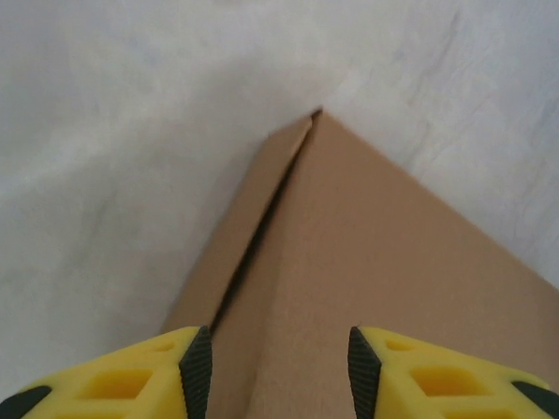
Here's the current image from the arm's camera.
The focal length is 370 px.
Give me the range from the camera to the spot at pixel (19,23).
6.4 inches

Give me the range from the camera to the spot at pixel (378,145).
9.7 inches

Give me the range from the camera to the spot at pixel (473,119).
11.3 inches

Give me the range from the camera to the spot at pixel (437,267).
7.4 inches

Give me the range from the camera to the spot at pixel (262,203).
6.4 inches

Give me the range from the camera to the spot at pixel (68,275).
6.6 inches

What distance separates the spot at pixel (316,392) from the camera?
5.5 inches

